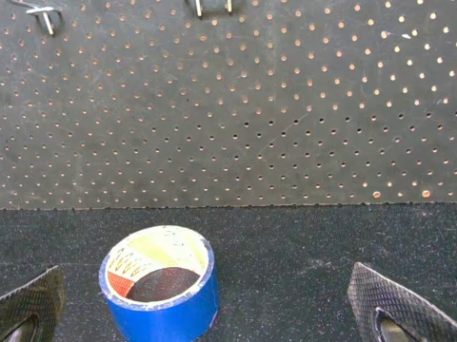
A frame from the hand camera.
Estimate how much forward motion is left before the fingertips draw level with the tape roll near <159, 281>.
13 cm
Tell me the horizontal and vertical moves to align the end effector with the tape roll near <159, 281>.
left: 5 cm, down: 15 cm
